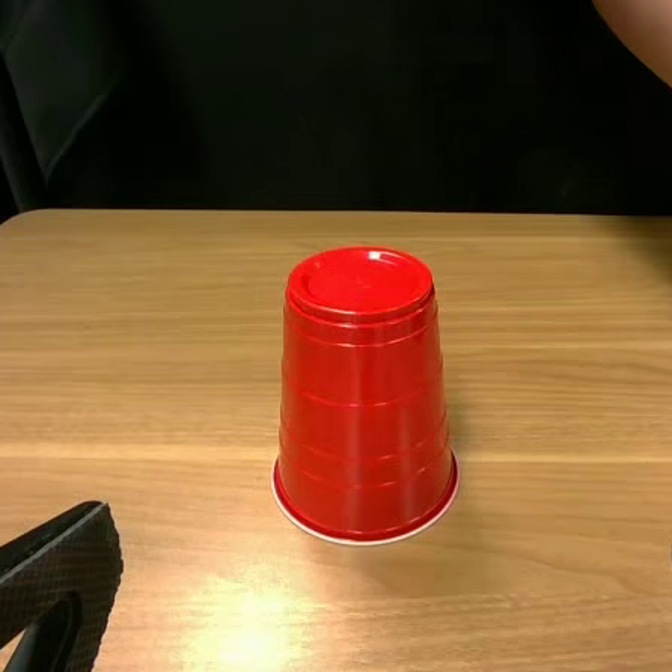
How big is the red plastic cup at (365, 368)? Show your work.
Real size ≈ 13.7 cm
Opposite edges: (365, 247), (365, 543)
Apparent size = 543 - 247 = 296 px
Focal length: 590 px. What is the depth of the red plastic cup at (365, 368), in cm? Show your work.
Depth = focal length · real size / apparent size = 590 · 13.7 / 296 = 27.3 cm
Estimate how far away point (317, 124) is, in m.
0.631
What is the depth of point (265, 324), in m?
0.429
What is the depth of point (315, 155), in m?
0.648
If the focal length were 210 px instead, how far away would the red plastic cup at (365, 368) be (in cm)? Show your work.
Depth = focal length · real size / apparent size = 210 · 13.7 / 296 = 9.7 cm
